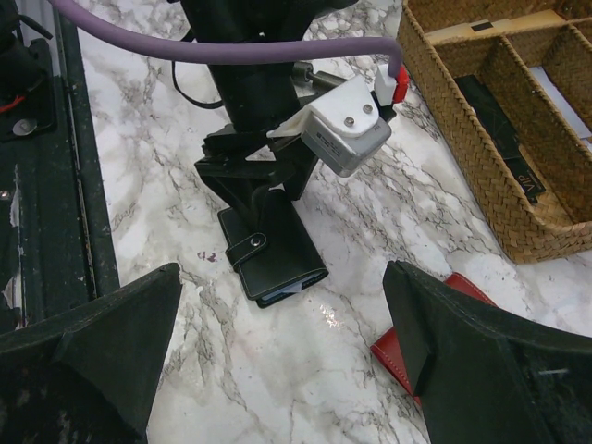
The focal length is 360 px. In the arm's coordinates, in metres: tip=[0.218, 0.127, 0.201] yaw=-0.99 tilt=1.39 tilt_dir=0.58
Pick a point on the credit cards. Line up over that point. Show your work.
Credit cards: pixel (294, 289)
Going straight down, the gripper lands at: (300, 357)
Gap right in the picture: about -0.003 m
Gap up in the picture: about 0.058 m
Picture right, in the arm's axes = (cos(yaw), sin(yaw)) = (cos(-0.99), sin(-0.99)) = (0.549, -0.836)
Picture up, in the arm's axes = (-sin(yaw), cos(yaw)) = (0.836, 0.549)
Move = gap right * picture right + gap up * picture up = -0.003 * (0.549, -0.836) + 0.058 * (0.836, 0.549) = (0.047, 0.034) m
New position = tip + move = (0.218, 0.127) + (0.047, 0.034) = (0.265, 0.161) m
Length of the move = sqrt(0.047^2 + 0.034^2) = 0.058 m
Lined up before moving (within 0.02 m)? 0.058 >= 0.02, so no
